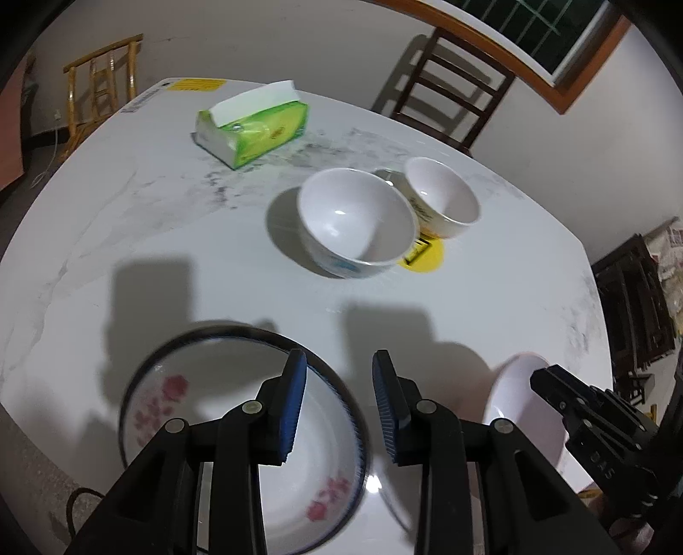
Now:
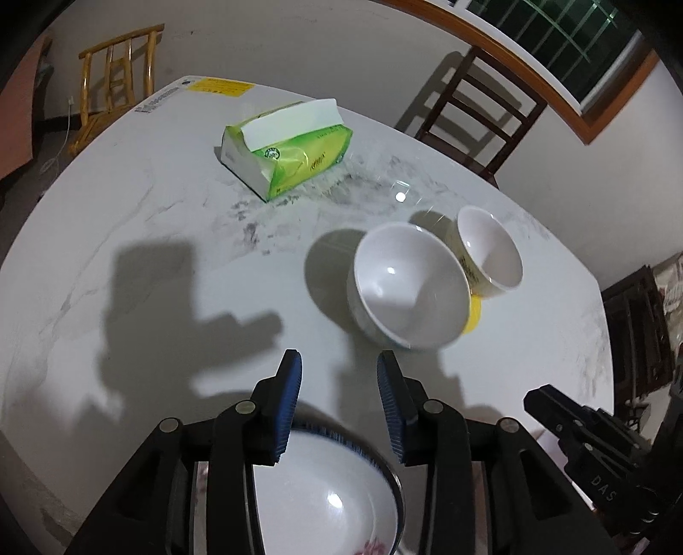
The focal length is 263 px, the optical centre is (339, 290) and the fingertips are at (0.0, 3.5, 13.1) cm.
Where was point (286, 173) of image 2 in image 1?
[248, 142]
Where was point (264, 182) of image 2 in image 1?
[230, 153]
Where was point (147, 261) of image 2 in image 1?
[132, 224]
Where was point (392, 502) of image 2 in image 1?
[352, 429]
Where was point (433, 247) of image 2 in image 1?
[377, 187]
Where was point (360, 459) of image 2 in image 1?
[316, 378]
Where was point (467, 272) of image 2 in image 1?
[416, 209]
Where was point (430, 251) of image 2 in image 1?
[375, 191]
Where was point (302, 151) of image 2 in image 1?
[262, 125]
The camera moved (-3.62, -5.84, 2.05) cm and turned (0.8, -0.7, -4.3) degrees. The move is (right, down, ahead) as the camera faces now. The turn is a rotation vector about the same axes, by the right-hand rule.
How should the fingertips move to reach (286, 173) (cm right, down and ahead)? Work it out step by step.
Match in image 1: (248, 142)
Lens distortion: too large to triangulate
Depth by eye ≈ 24.3 cm
Right of the camera ≈ -5.4 cm
Down from the camera ≈ -11.8 cm
From the fingertips = (right, down, depth) − fingertips = (-5.4, -11.8, 24.3) − (0.0, 3.5, 13.1) = (-5.4, -15.3, 11.2) cm
Between the fingers? no
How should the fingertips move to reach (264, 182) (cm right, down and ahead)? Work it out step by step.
Match in image 1: (230, 153)
Lens distortion: too large to triangulate
Depth by eye ≈ 24.9 cm
Right of the camera ≈ -7.9 cm
Down from the camera ≈ -11.1 cm
From the fingertips = (right, down, depth) − fingertips = (-7.9, -11.1, 24.9) − (0.0, 3.5, 13.1) = (-7.9, -14.6, 11.8) cm
Between the fingers? no
